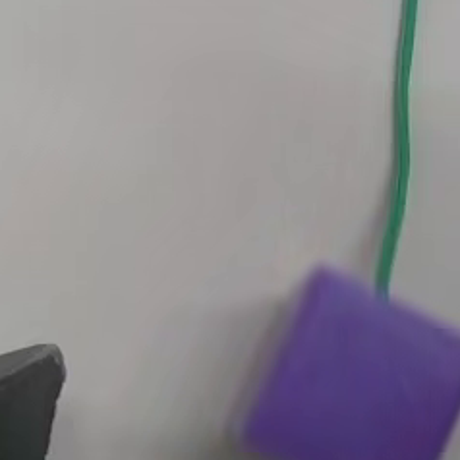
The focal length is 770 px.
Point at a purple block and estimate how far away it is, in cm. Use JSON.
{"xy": [364, 393], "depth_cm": 9.7}
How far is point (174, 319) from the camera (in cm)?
12.1
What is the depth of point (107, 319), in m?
0.120
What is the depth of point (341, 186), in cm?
12.7
